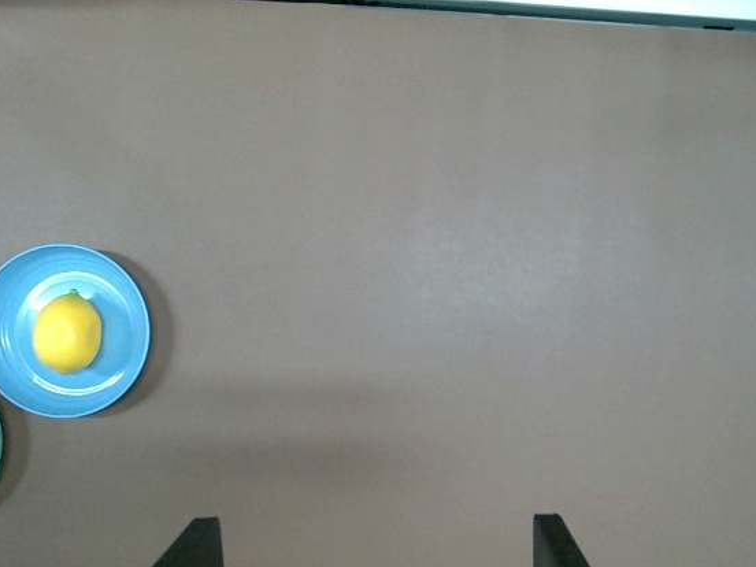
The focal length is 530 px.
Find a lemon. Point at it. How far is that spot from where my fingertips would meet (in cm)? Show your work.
Where the fingertips would meet: at (379, 522), depth ~ 16.4 cm
Lemon: at (66, 333), depth ~ 56.0 cm
Ahead = object depth - fingertip depth = 56.0 - 16.4 = 39.6 cm
Right of the fingertips ~ -35.9 cm
Down from the fingertips ~ -5.6 cm
Total distance = sqrt(ahead**2 + right**2 + down**2) = sqrt(39.6**2 + (-35.9)**2 + (-5.6)**2) = 53.7 cm
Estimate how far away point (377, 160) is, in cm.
61.8
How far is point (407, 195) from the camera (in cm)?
61.9
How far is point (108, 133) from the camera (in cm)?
61.6
